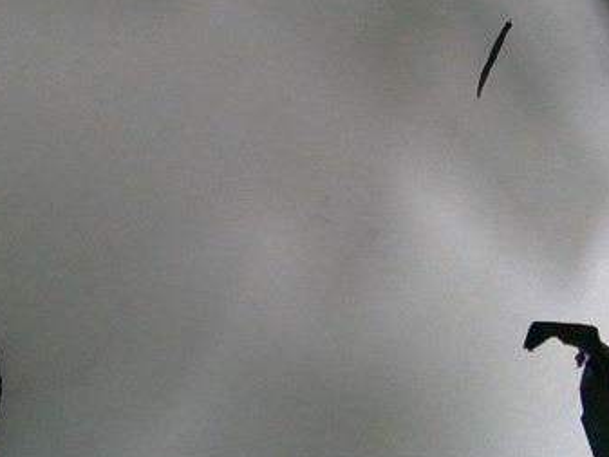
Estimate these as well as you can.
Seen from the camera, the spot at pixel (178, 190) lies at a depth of 120 mm.
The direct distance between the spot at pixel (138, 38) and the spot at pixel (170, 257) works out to 36 mm.
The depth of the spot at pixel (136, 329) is 118 mm.
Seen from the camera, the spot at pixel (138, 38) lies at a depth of 109 mm.
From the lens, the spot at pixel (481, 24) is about 180 mm away.
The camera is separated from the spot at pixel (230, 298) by 133 mm.
